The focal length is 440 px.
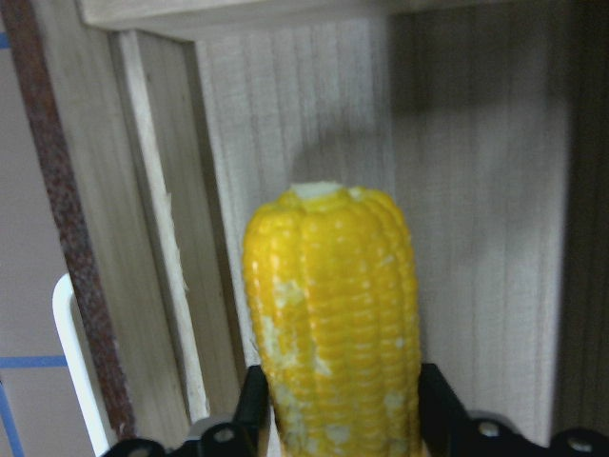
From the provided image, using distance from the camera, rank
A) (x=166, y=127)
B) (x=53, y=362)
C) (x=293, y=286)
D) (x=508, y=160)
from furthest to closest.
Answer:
1. (x=53, y=362)
2. (x=508, y=160)
3. (x=166, y=127)
4. (x=293, y=286)

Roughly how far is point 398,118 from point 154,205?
97 mm

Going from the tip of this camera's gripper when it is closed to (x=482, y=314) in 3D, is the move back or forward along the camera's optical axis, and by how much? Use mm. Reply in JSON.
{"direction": "forward", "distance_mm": 34}

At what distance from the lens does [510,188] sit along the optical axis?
0.177 meters

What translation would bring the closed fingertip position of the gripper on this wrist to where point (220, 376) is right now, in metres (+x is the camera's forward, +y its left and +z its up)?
(0.026, 0.049, -0.004)

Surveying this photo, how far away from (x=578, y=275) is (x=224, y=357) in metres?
0.154

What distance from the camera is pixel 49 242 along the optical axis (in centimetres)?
32.8

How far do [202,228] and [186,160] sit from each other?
27mm

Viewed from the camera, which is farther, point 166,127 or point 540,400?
point 540,400

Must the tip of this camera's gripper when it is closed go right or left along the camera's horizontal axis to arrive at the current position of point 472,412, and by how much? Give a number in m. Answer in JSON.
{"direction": "right", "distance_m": 0.033}

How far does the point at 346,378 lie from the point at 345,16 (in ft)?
0.400

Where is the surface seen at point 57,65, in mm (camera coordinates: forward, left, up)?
(110, 62, 41)

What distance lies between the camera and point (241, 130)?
178mm

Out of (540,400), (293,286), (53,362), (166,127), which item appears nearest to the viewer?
(293,286)

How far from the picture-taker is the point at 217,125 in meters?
0.178

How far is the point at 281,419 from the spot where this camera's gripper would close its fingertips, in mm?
31

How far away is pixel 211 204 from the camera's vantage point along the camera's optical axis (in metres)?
0.180

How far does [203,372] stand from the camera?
169 mm

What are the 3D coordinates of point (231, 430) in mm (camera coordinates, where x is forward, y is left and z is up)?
(111, 19, -50)

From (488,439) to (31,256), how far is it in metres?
0.339

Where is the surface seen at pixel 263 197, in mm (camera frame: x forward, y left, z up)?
(186, 19, 14)

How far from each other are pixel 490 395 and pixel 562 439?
0.109 metres

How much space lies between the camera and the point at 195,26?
141 mm

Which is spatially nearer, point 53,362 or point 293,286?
point 293,286

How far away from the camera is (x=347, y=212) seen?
0.408ft

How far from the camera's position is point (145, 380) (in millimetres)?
140

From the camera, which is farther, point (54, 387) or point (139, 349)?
point (54, 387)
